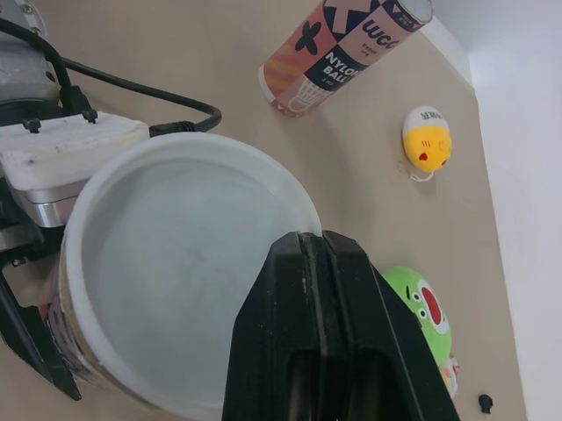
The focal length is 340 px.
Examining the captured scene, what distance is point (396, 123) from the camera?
18.98 inches

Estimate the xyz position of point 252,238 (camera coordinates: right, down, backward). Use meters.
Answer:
(-0.009, 0.008, -0.106)

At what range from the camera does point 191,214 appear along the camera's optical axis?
0.332 ft

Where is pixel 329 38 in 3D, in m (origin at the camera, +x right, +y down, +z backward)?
(0.038, -0.140, -0.278)

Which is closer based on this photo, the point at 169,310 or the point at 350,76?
the point at 169,310

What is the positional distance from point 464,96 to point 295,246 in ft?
2.48

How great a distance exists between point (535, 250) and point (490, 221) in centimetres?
8.0

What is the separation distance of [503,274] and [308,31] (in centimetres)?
51.8

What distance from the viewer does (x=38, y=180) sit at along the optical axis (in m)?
0.11

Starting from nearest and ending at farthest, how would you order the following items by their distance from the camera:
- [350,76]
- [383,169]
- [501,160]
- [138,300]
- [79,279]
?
[79,279] → [138,300] → [350,76] → [383,169] → [501,160]

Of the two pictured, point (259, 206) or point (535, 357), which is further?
point (535, 357)

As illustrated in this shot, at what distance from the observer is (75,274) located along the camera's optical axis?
0.07 metres

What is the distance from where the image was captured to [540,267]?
1.762 feet

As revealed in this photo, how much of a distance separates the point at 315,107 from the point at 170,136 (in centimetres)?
31.6

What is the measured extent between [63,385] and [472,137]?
2.373 feet

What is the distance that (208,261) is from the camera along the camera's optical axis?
103 millimetres

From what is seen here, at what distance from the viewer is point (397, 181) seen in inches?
17.44

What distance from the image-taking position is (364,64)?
11.55 inches

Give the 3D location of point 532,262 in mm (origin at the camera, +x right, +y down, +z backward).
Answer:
(402, 83, -548)

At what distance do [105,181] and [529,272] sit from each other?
648 mm

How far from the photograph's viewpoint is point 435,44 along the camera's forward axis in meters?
0.68

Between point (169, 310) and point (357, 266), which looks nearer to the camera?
point (357, 266)

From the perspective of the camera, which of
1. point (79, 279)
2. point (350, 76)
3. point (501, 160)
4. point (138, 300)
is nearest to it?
point (79, 279)
